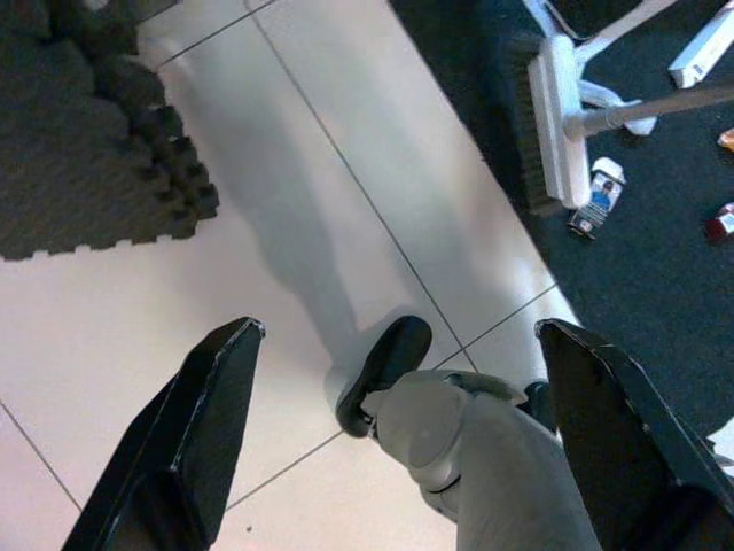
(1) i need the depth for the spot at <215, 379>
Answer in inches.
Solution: Approximately 3.2 in.
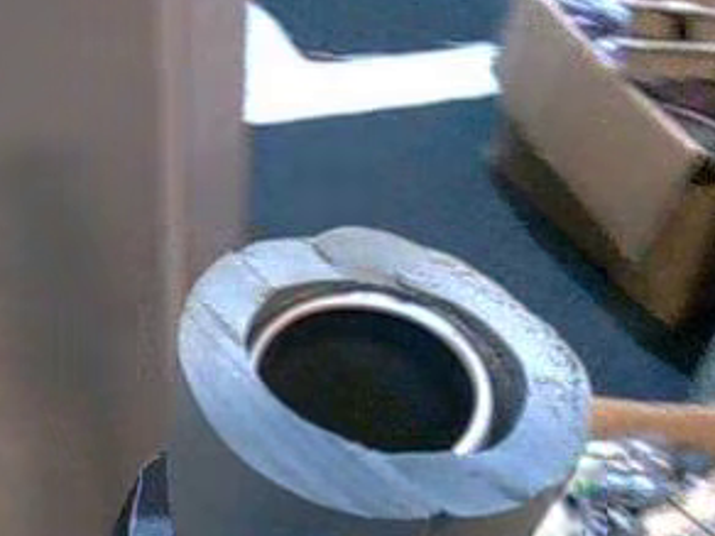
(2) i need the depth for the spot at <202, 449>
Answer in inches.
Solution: Approximately 2.6 in.
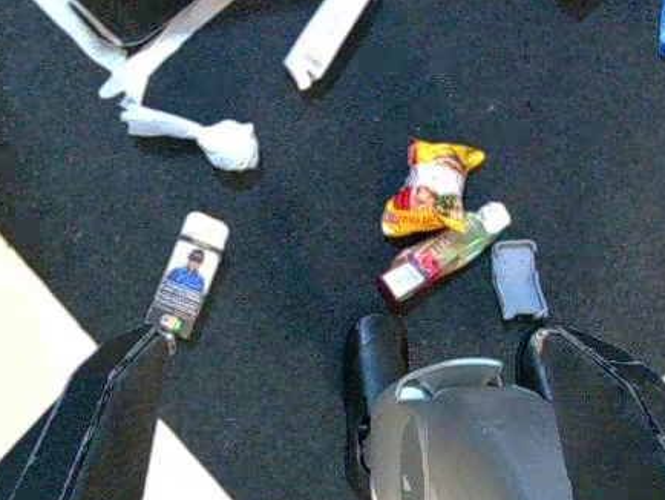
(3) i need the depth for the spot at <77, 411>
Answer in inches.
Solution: Approximately 3.1 in.
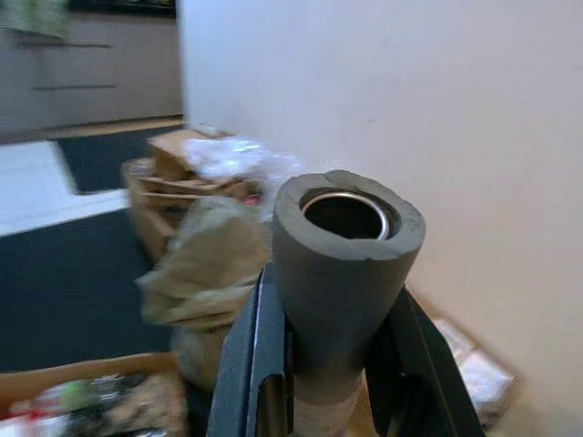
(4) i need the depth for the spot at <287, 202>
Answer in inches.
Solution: Approximately 2.8 in.
